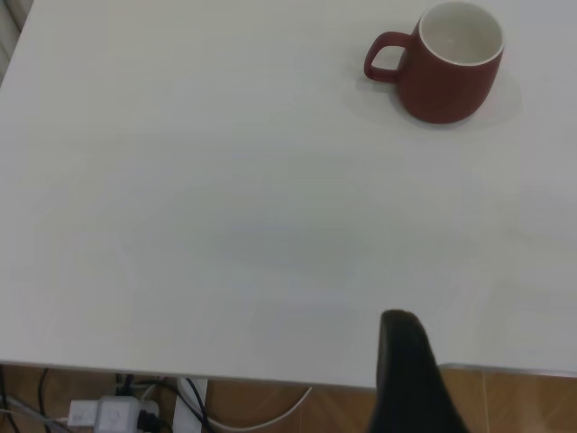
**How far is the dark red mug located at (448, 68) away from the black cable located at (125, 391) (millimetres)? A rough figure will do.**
roughly 958 mm

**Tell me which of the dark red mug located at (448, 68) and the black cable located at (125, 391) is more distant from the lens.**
the black cable

